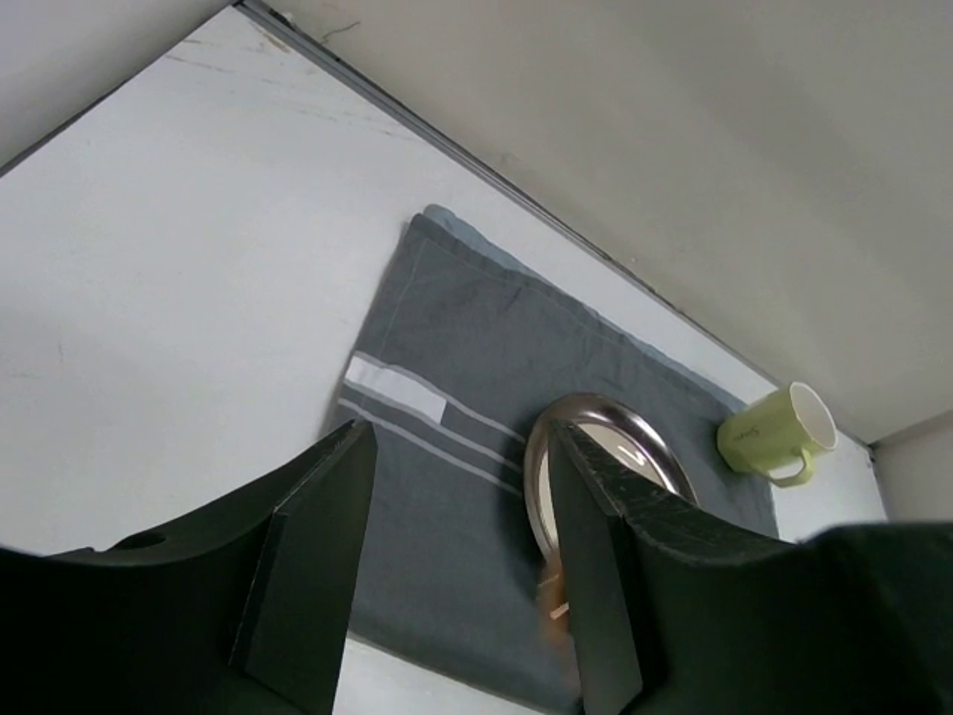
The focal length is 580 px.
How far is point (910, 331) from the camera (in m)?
0.804
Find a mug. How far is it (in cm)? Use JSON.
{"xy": [789, 425], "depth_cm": 62.4}
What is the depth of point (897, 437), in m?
0.971
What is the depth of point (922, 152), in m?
0.626
